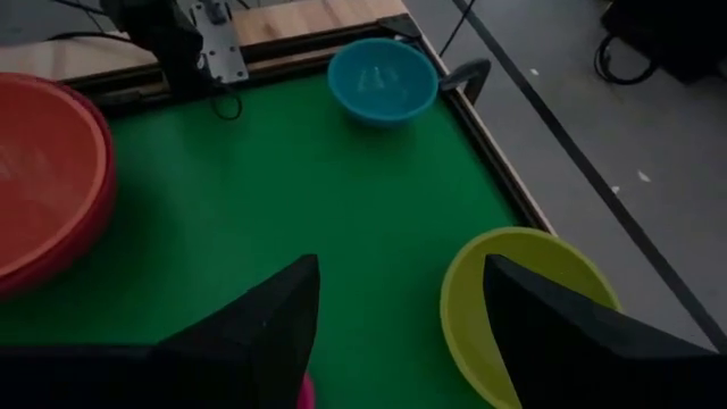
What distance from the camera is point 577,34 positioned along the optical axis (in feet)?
6.918

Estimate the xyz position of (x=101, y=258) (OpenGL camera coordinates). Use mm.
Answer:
(-304, -60, -423)

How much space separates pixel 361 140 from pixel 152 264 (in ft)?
1.022

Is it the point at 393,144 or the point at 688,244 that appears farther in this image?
the point at 688,244

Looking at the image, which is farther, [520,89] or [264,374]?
[520,89]

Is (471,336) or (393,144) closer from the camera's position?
(471,336)

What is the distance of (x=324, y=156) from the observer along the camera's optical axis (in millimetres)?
518

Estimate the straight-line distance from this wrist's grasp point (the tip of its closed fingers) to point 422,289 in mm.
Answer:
348

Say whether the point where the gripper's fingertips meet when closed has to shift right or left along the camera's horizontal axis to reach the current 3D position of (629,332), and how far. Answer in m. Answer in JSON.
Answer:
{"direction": "right", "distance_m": 0.035}

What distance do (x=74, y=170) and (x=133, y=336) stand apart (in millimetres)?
202

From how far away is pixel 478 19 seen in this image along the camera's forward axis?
2.082 metres

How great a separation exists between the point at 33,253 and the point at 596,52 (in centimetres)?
249.9

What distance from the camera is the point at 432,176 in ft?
1.702

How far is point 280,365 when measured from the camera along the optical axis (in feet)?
0.246

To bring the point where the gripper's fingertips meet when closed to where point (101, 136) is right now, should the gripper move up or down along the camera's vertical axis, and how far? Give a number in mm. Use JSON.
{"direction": "up", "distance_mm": 91}

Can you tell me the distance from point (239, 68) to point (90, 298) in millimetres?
358

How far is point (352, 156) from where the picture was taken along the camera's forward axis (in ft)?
1.715

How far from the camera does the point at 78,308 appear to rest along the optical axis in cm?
39.5

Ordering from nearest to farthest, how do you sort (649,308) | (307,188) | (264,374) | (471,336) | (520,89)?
(264,374), (471,336), (307,188), (649,308), (520,89)

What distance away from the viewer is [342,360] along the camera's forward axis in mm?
397

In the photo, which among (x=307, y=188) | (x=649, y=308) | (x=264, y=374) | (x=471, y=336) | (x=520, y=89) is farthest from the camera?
(x=520, y=89)

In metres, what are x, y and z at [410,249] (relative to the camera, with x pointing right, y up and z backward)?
(0.057, -0.054, -0.465)

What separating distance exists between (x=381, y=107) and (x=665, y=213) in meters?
1.641

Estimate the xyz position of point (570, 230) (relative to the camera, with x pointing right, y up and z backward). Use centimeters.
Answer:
(83.7, -9.6, -149.5)

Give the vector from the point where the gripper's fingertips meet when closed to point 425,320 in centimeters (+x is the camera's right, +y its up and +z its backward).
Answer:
(5.9, -11.3, -31.6)

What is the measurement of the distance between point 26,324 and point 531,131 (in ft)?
5.958

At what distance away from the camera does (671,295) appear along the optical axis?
4.591 ft
